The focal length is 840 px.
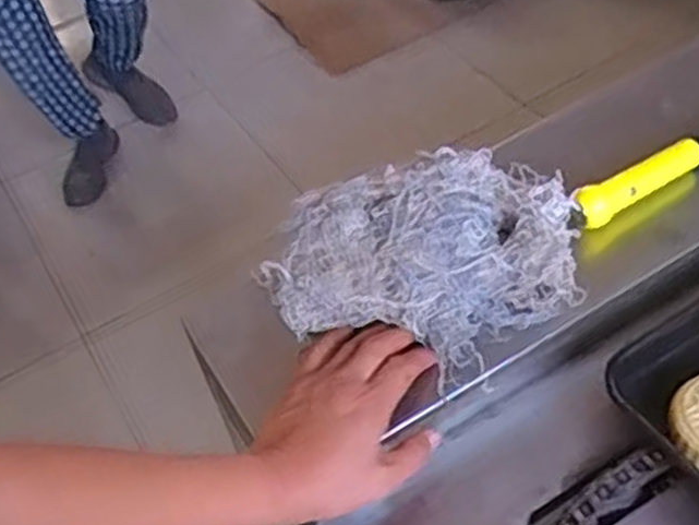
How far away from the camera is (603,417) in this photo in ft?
1.993

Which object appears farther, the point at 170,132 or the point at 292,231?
the point at 170,132

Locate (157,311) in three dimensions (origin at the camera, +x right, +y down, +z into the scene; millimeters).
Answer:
(-395, 101, 1704)

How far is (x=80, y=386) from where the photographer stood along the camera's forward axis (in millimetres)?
1702

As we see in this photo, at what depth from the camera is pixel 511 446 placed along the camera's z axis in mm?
599

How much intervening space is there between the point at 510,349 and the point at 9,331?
1.379 meters

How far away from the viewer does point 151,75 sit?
2229 millimetres

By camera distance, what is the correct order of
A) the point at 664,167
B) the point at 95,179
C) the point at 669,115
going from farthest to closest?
1. the point at 95,179
2. the point at 669,115
3. the point at 664,167

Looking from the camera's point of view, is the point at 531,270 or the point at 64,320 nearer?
the point at 531,270

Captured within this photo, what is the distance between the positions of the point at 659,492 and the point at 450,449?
5.50 inches

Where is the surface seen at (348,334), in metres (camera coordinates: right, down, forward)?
(-0.001, 0.051, 0.595)

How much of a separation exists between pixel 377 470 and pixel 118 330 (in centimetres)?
129.0

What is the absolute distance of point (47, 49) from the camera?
178.7 cm

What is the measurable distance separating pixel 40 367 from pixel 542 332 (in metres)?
1.348

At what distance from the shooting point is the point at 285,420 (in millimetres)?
530

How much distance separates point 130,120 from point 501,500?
188.3 centimetres

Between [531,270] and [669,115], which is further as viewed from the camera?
[669,115]

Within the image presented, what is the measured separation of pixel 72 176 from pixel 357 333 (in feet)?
5.490

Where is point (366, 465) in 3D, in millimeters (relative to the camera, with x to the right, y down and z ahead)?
(11, 124, 508)

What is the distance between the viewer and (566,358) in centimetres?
63.9

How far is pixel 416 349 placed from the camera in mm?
572

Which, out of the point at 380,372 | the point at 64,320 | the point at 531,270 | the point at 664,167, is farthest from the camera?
the point at 64,320

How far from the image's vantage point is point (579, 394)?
2.046 ft
